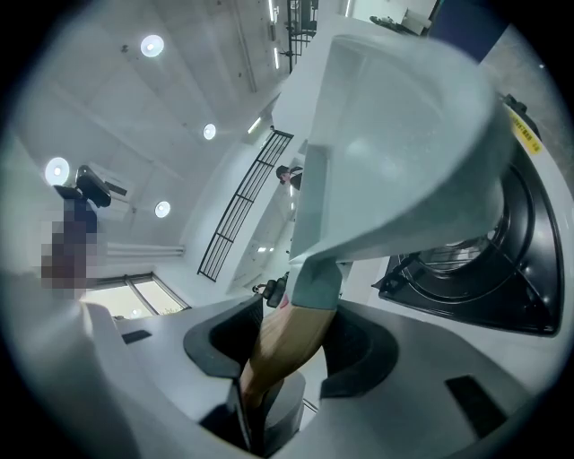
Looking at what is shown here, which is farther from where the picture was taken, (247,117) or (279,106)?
(247,117)

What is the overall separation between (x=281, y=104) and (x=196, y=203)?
13.490 ft

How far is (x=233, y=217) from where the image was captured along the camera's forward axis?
12.851 feet

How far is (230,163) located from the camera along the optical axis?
4.208m

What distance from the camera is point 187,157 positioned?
3.512 metres

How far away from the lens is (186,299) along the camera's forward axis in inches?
98.98

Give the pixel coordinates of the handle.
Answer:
(287, 336)

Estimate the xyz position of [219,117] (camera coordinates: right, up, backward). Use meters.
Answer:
(-2.502, 4.006, -3.692)

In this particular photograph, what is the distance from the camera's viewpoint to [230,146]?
4475 millimetres

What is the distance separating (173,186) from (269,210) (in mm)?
3303

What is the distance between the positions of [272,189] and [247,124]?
3602 millimetres

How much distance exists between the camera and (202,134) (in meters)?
3.545

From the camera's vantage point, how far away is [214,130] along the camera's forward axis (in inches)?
127.07

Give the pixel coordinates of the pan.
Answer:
(394,134)

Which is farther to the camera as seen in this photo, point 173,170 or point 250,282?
point 250,282

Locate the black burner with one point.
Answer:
(484,269)

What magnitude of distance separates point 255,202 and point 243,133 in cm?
346.1

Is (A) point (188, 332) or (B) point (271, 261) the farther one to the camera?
(B) point (271, 261)

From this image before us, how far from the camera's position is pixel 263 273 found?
6307 mm

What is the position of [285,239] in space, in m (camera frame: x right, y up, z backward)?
(-0.183, -0.479, -6.537)
